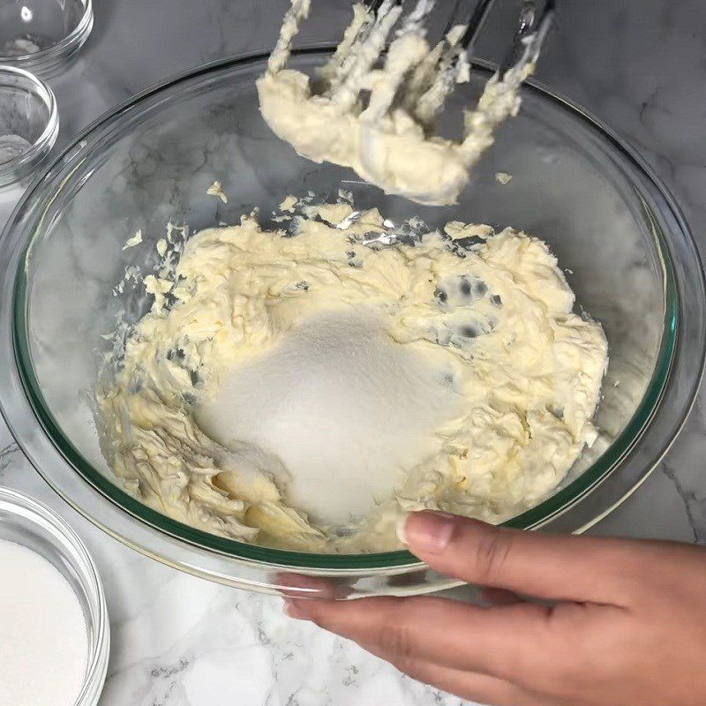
1. What is the distance between the camera and the white granulated sugar pile at (334, 413), in inches? Round it. Answer in JSON.
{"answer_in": 18}
2. Could you tell me the width of the white granulated sugar pile at (334, 413), in inches? Round it. Answer in JSON.
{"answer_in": 4}
